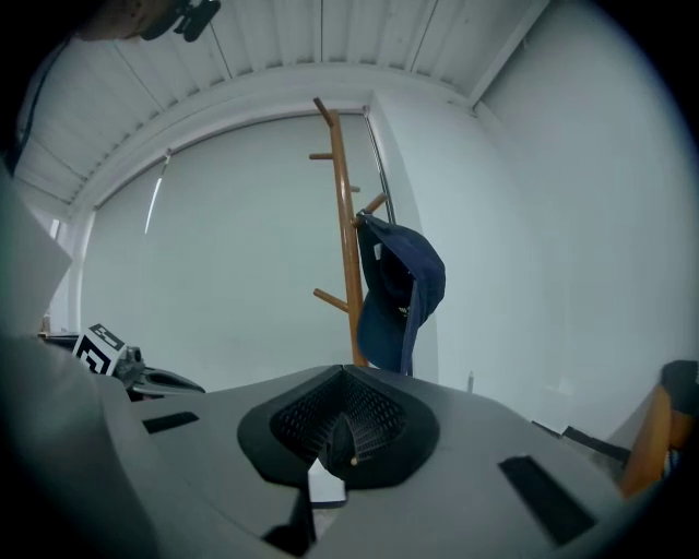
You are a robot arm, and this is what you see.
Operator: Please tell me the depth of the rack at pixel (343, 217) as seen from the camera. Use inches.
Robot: Around 13 inches.
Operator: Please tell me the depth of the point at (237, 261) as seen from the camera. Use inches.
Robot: Around 30 inches.
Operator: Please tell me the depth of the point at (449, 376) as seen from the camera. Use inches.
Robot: Around 23 inches.
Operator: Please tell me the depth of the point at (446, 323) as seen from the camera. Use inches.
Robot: Around 24 inches.
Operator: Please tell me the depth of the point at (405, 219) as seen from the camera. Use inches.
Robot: Around 30 inches.
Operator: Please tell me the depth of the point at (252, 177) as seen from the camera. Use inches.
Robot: Around 32 inches.
